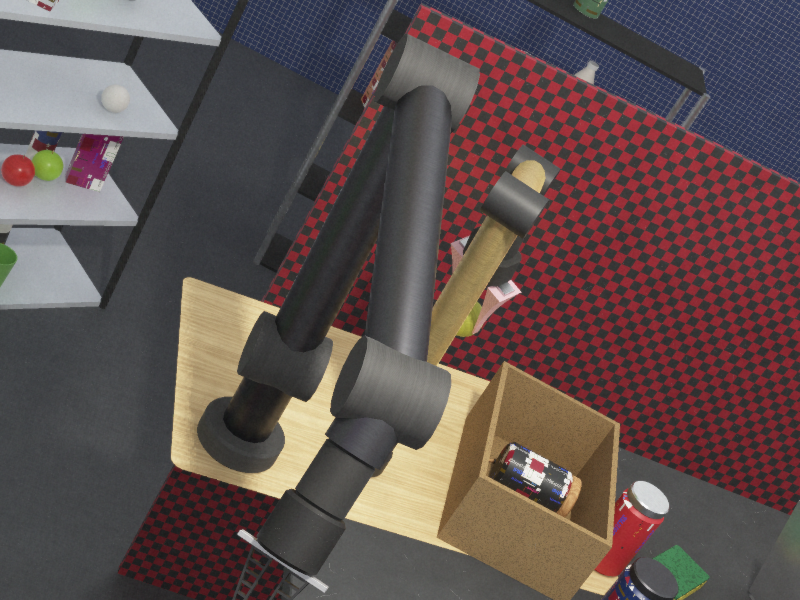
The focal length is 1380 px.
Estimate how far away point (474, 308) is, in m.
2.082
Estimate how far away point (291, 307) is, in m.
1.685
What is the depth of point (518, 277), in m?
2.455
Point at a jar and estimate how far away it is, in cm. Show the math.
Location: (633, 525)
Endpoints: (614, 519), (644, 543)
Apparent size = sqrt((644 - 614)**2 + (543 - 519)**2) = 38 px
True size ~ 5.5 cm
Distance from the camera = focal length * true size / apparent size = 1380 * 5.5 / 38 = 199.7 cm
